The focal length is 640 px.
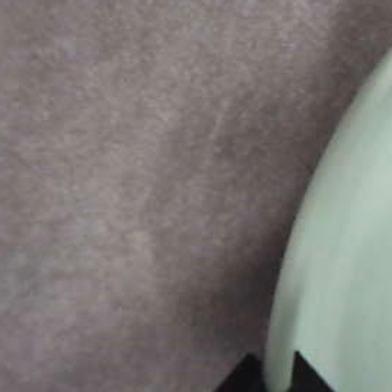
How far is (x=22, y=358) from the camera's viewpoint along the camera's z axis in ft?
0.57

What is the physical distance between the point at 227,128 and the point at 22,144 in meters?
0.05

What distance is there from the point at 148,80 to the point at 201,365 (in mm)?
80

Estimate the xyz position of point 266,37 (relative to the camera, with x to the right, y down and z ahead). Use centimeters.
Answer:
(2.0, -4.4, 18.3)

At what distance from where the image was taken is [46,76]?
17.5cm

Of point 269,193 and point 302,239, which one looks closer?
point 302,239

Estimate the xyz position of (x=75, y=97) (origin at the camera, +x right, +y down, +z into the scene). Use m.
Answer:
(-0.031, -0.026, 0.176)

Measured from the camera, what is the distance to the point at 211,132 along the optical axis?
0.18m

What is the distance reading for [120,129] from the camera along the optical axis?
17.7cm

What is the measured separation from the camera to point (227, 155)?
0.18m

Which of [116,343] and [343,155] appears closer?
[343,155]

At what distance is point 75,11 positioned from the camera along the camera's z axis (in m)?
0.18

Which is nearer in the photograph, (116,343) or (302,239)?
(302,239)

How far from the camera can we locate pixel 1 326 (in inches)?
6.84

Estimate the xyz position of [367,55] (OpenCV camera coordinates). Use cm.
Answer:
(5.0, -4.1, 18.7)

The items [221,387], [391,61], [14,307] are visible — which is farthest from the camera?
[14,307]

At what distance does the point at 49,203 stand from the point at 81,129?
21 millimetres

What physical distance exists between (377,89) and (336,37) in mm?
62

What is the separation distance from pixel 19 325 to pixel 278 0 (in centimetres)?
11.3

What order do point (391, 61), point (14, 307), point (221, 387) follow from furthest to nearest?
point (14, 307) → point (391, 61) → point (221, 387)

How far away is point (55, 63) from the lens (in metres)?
0.18

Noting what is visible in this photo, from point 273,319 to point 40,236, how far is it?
8.0cm

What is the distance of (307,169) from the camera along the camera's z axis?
184mm
